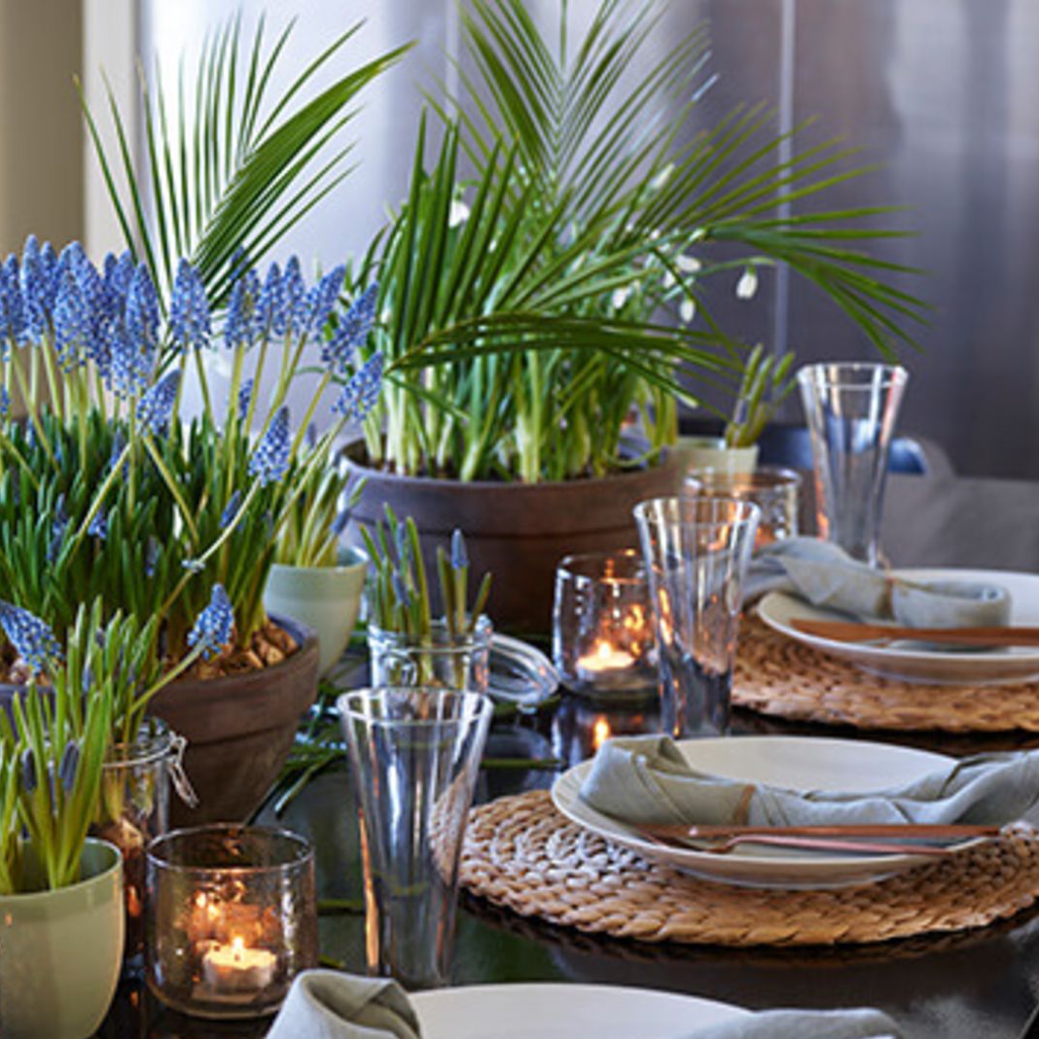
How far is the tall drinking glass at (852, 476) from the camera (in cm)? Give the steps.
Edge pixels: (881, 362), (852, 557)
Actual span ≈ 14.3 cm
Apparent span = √((881 - 852)² + (557 - 362)²) = 197 px
Focal length ≈ 4070 px
Depth = focal length × actual span / apparent span = 4070 × 14.3 / 197 = 295.4 cm
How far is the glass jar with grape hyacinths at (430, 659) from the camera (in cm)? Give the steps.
Edge pixels: (367, 643), (490, 651)
Actual span ≈ 7.7 cm
Apparent span = √((490 - 367)² + (651 - 643)²) = 123 px
Depth = focal length × actual span / apparent span = 4070 × 7.7 / 123 = 254.8 cm
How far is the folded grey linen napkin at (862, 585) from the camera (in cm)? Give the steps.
Edge pixels: (749, 564), (1012, 610)
Actual span ≈ 19.0 cm
Apparent span = √((1012 - 749)² + (610 - 564)²) = 267 px
Depth = focal length × actual span / apparent span = 4070 × 19.0 / 267 = 289.6 cm
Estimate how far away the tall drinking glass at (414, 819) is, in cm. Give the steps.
Edge pixels: (414, 687), (414, 989)
Actual span ≈ 15.6 cm
Apparent span = 989 - 687 = 302 px
Depth = focal length × actual span / apparent span = 4070 × 15.6 / 302 = 210.2 cm
